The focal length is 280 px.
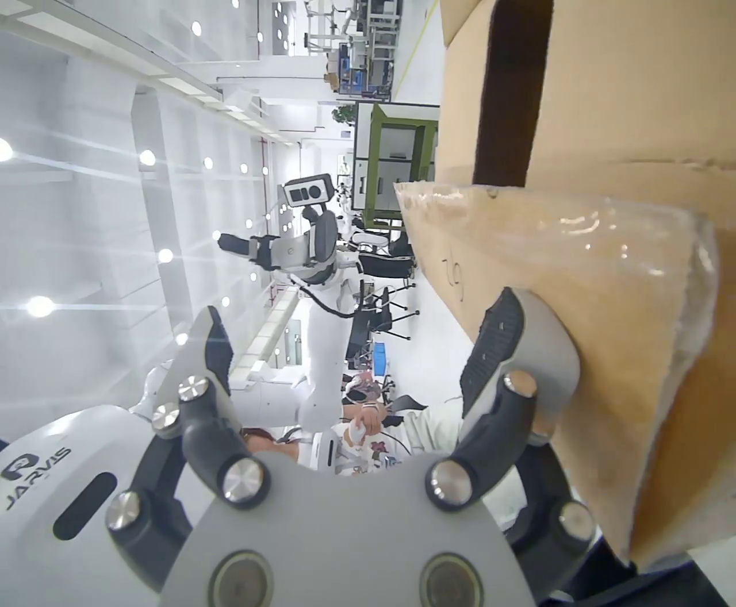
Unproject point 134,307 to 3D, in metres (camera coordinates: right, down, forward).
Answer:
(-3.486, 0.198, 4.103)

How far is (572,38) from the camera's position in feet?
0.302

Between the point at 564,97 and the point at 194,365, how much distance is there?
169 millimetres

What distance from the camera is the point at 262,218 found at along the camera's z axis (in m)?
7.054

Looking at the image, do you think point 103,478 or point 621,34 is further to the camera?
point 103,478

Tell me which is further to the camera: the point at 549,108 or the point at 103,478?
the point at 103,478

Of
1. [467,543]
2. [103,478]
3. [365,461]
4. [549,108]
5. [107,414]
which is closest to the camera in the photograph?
[467,543]

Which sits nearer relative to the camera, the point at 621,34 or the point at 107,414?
the point at 621,34

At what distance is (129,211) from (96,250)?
75.5cm

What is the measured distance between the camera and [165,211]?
4.515 m

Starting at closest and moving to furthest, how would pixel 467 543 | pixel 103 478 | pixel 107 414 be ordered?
1. pixel 467 543
2. pixel 103 478
3. pixel 107 414

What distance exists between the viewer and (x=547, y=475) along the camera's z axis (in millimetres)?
67

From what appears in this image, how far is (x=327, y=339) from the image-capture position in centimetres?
52.4

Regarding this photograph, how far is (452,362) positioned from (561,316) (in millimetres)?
2320

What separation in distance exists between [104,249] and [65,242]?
0.476m

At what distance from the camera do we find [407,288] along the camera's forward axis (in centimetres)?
398.0

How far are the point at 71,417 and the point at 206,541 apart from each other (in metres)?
0.420

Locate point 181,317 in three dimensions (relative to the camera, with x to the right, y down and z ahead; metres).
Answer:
(-3.263, 0.417, 4.947)

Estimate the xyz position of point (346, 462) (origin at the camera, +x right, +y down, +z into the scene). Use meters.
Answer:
(-0.040, 0.501, 0.806)

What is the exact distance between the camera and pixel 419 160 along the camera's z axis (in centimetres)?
172.5

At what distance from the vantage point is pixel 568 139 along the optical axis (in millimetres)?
99

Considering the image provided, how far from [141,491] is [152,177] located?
18.734 feet

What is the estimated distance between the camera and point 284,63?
5.265 meters
